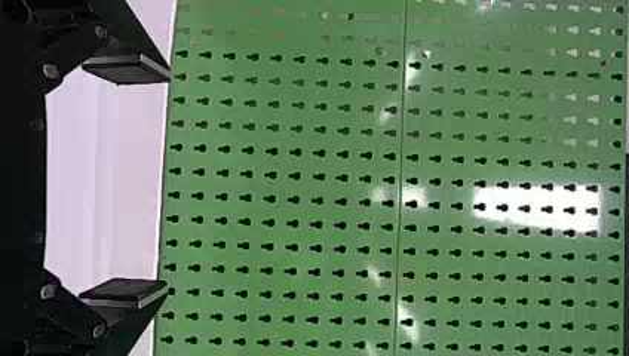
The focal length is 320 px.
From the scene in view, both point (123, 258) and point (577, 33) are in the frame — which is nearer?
point (123, 258)

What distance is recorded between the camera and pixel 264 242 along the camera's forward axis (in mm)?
668

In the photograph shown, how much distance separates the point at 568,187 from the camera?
27.71 inches

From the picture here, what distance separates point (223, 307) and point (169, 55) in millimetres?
543

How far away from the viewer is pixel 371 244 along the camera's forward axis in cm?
67.7

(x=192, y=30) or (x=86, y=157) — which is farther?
(x=192, y=30)

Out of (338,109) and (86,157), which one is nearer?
(86,157)

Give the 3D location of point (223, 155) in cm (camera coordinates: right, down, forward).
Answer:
(-19.0, -5.3, 67.3)

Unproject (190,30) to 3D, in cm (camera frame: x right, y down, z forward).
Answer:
(-26.4, -32.2, 68.3)

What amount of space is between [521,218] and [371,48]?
0.493 meters

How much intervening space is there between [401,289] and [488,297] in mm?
191

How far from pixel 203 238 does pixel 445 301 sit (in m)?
0.529

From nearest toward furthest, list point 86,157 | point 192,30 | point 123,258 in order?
point 86,157 → point 123,258 → point 192,30

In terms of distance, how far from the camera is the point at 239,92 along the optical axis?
682mm

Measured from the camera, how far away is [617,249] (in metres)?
0.693

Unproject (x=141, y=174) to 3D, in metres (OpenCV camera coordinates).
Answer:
(-0.344, -0.012, 0.637)

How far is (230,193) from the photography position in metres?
0.671

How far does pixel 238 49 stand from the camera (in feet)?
2.249

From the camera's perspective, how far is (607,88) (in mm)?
704

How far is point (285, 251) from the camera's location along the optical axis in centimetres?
67.0

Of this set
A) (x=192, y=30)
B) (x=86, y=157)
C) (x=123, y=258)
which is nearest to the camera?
(x=86, y=157)

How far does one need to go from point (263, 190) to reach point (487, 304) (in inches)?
21.16

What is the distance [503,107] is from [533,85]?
0.085 m
